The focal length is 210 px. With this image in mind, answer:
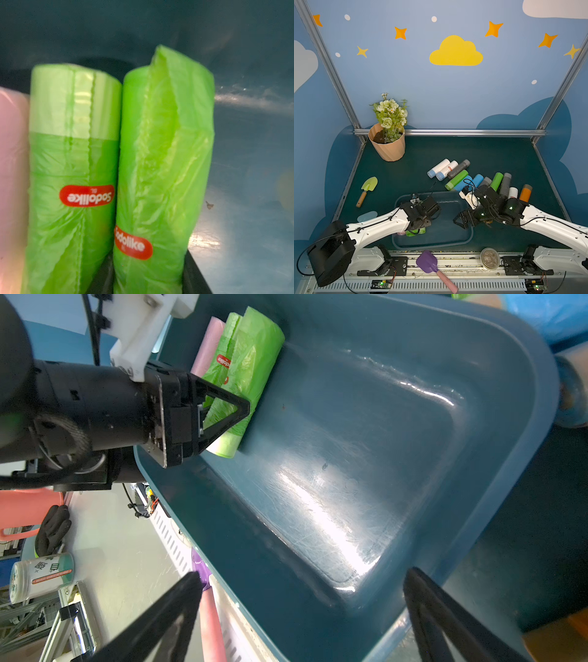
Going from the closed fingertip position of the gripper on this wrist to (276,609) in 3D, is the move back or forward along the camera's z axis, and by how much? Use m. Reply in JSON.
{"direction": "forward", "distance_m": 0.084}

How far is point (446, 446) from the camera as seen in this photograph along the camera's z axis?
0.171 metres

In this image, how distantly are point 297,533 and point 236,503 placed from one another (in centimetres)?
9.3

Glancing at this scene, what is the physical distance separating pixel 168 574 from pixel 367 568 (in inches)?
12.80

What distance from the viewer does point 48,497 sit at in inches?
22.64

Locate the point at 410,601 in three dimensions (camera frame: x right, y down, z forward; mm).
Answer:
(53, 55, 93)

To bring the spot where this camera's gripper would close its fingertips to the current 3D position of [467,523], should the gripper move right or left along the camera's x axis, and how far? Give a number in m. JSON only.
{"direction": "right", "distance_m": 0.086}

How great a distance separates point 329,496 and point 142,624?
177 mm

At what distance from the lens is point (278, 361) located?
257mm

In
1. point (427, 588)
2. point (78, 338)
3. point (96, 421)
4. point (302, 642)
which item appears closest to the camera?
point (427, 588)

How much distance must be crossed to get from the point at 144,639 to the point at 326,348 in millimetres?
249

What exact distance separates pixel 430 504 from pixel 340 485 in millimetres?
79

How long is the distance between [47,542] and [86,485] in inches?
19.04

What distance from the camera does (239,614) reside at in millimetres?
267

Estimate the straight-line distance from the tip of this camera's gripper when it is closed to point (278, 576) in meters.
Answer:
0.125

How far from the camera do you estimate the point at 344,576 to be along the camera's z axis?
20.5 centimetres

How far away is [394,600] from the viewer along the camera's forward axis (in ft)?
0.453

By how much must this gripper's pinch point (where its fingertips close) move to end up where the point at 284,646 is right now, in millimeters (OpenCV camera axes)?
(-11, 73, 61)

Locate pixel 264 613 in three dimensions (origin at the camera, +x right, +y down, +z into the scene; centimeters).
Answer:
(-2.4, 11.2, 17.2)

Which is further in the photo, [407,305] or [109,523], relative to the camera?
[109,523]

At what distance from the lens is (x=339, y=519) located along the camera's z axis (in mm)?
211

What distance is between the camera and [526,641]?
0.445 feet

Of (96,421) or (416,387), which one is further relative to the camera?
(416,387)

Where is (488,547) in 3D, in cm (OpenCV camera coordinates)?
(15.0, 5.6, 15.8)

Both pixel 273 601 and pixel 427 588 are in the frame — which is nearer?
pixel 427 588

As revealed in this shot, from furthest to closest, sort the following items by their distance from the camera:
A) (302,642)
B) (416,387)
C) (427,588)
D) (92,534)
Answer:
(92,534), (416,387), (302,642), (427,588)

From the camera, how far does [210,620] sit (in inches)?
10.30
